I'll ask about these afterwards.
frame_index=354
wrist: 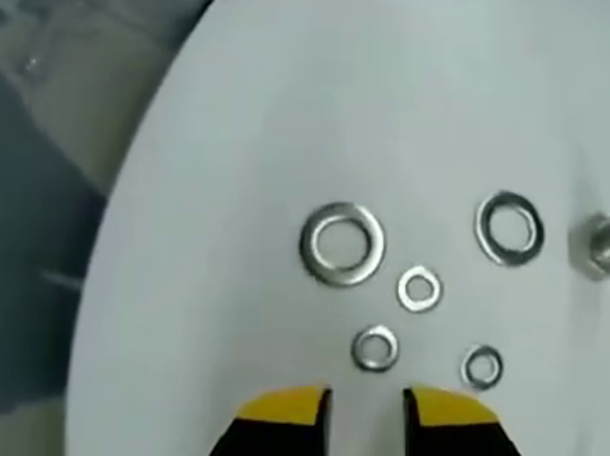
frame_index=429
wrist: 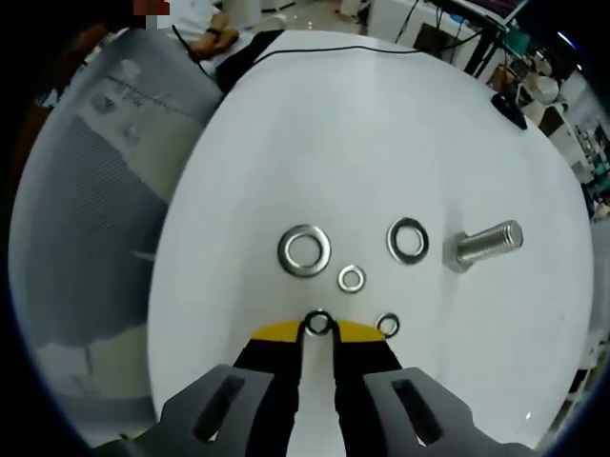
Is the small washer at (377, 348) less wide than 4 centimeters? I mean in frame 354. Yep
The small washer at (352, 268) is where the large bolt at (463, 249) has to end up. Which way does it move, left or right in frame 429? Left
